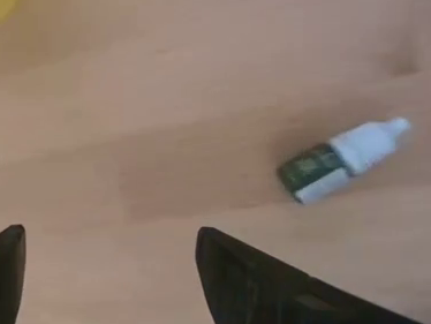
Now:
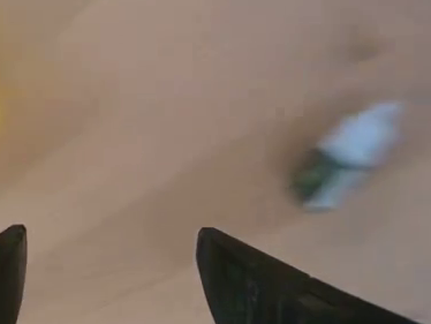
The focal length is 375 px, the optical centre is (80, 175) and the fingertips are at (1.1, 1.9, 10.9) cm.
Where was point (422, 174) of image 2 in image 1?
[398, 196]
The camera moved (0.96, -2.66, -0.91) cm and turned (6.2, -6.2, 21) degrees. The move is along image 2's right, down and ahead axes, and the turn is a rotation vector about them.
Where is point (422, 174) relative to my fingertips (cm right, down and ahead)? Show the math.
In image 1: (398, 196)
Lens distortion: small
With the camera's turn undone = (398, 196) rotated by (-6.2, 6.2, -21) degrees = (464, 105)
Parallax in y = 105 − 174 = -69 px
Pixels from centre = 105 − 175 = -70 px
Depth = (focal length × move down − pixels from centre × move ahead) / parallax = (375 × (-2.66) − (-70) × (-0.91)) / (-69) = (-997.5 − 63.7) / (-69) = -1061.2 / (-69) = 15.4 cm
Right of the camera ≈ 14.3 cm
Down from the camera ≈ 0.0 cm
From the fingertips = (right, down, depth) − fingertips = (14.3, 0.0, 15.4) − (1.1, 1.9, 10.9) = (13.2, -1.9, 4.5) cm
Between the fingers? no
